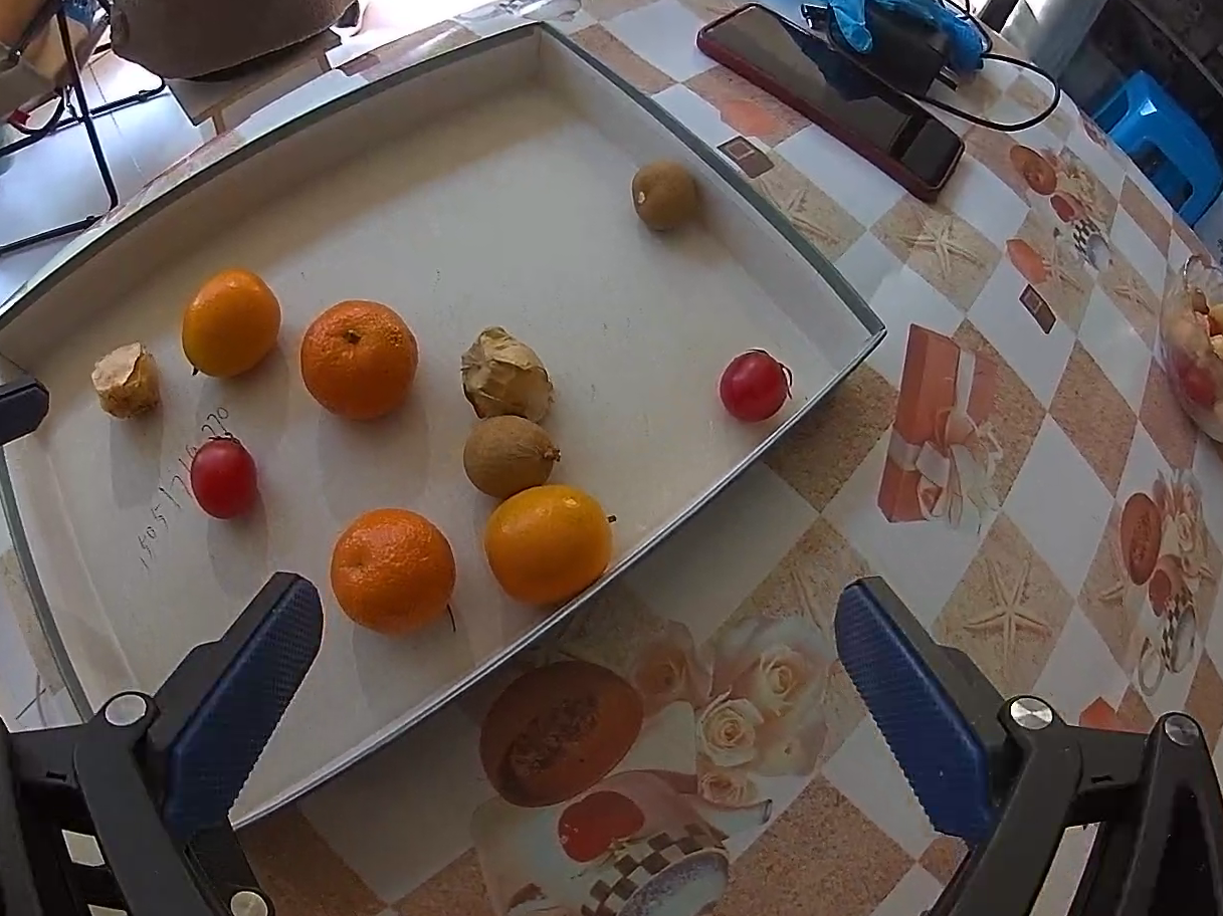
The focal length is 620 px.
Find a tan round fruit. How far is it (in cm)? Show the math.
Location: (510, 455)
Endpoints: (468, 438), (548, 477)
Size in the image = √((548 − 468)² + (477 − 438)²) = 89 px
Actual size ≈ 2.6 cm
Distance from the camera = focal length × actual size ÷ size in the image = 620 × 2.6 ÷ 89 = 18.1 cm
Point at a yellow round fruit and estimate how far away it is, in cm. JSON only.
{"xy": [230, 318], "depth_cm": 18.0}
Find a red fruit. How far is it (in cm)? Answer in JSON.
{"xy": [219, 473], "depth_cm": 16.7}
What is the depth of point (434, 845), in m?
0.151
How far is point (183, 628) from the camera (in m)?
0.165
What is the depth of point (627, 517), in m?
0.198
